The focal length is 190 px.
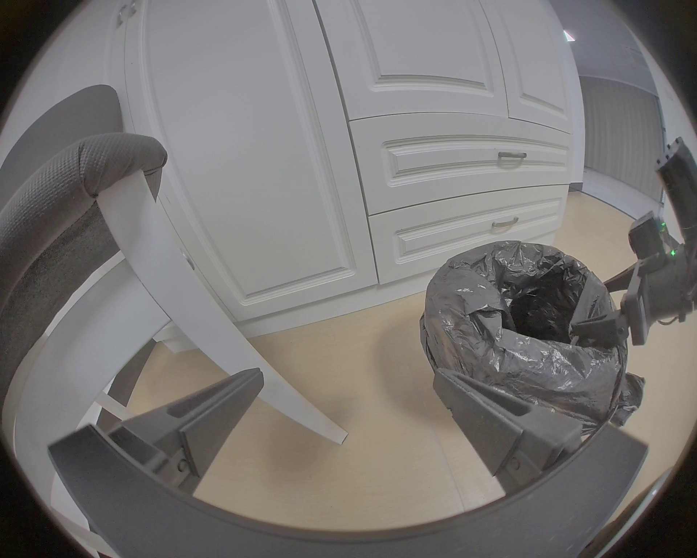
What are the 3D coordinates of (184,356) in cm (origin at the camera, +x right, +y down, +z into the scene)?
(-58.6, 27.7, 50.9)

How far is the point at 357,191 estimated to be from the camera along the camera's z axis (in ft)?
1.11

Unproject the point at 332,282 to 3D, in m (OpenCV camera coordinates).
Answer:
(-0.038, 0.006, 0.447)

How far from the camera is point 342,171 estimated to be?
0.32m

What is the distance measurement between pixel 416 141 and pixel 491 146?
202 mm

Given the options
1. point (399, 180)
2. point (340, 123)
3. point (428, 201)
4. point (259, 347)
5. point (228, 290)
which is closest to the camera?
point (340, 123)

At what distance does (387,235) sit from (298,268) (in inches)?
8.24

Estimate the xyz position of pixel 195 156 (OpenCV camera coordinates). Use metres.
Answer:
(-0.278, -0.225, 0.243)

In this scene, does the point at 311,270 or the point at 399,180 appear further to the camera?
the point at 311,270

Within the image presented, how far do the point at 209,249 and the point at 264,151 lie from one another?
23.5 cm

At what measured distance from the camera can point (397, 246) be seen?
0.42 metres

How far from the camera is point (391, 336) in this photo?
0.44m

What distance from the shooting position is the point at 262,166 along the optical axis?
0.28 m

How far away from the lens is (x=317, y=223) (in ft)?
1.19

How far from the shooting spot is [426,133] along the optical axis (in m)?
0.29

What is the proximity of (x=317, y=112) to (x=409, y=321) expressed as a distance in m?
0.49

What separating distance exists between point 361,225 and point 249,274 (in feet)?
0.89

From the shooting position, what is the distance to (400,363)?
0.38 m

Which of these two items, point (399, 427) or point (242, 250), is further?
point (242, 250)

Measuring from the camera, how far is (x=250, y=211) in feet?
1.07

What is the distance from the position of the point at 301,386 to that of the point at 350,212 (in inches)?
15.34

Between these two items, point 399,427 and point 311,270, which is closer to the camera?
point 399,427

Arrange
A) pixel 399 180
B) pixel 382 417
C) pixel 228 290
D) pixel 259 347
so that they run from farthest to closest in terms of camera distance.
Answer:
1. pixel 259 347
2. pixel 228 290
3. pixel 399 180
4. pixel 382 417
